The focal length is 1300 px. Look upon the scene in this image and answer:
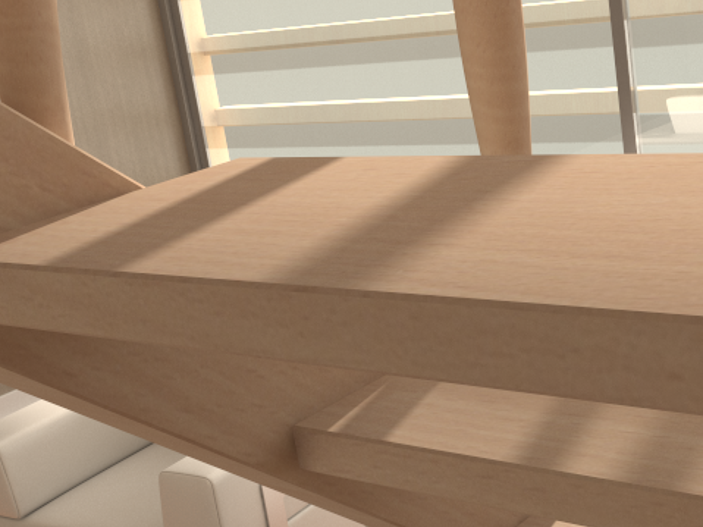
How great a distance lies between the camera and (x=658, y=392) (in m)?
0.37

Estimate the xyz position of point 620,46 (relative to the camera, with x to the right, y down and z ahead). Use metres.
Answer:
(0.88, -0.71, 4.25)

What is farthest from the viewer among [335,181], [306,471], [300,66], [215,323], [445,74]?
[300,66]

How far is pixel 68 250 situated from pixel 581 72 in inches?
157

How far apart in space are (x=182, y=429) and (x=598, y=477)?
24 cm

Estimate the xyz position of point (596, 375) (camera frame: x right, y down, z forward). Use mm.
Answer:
(72, 33, 381)

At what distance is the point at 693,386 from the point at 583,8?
4.13 metres

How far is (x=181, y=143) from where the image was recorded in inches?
228

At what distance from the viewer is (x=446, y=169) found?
2.05ft

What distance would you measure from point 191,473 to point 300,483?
2.06 metres

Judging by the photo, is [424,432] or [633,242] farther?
[424,432]

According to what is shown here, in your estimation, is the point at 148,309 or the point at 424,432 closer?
the point at 148,309

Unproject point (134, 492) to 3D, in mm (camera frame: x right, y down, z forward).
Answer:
(-540, 571, 3242)

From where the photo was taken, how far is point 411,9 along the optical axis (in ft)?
15.8

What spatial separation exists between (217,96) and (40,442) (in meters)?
2.60

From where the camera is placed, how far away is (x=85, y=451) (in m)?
3.41

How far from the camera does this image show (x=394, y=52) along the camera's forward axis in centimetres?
492

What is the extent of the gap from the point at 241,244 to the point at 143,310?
49mm

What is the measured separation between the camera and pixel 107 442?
347 centimetres

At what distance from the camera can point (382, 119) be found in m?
5.05

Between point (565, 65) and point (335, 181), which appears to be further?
point (565, 65)

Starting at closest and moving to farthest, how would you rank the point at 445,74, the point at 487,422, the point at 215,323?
the point at 215,323 < the point at 487,422 < the point at 445,74

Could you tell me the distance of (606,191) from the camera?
1.72 feet
